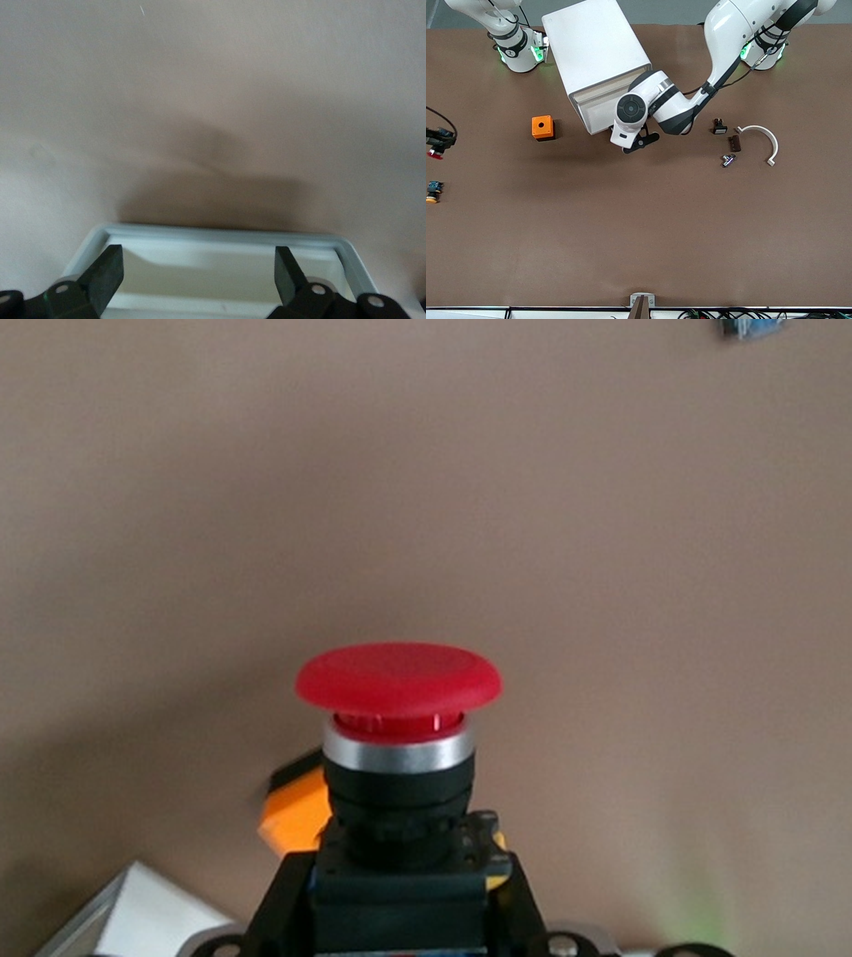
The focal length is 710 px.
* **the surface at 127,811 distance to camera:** 57.3 cm
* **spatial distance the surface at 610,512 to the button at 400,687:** 40.6 cm
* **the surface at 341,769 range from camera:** 13.4 cm
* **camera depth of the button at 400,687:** 12.8 cm
